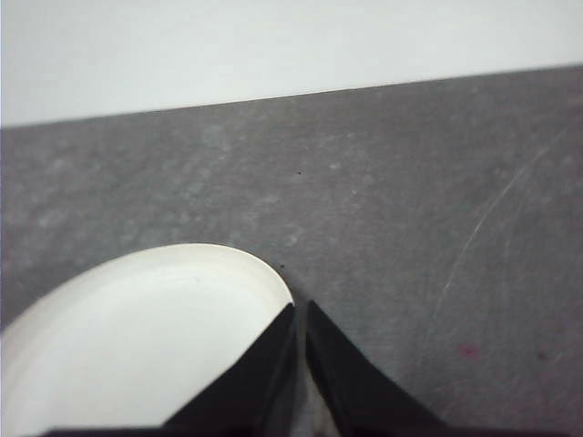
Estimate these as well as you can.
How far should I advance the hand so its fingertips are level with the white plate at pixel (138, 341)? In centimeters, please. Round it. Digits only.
12

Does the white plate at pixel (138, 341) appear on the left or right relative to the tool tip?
left

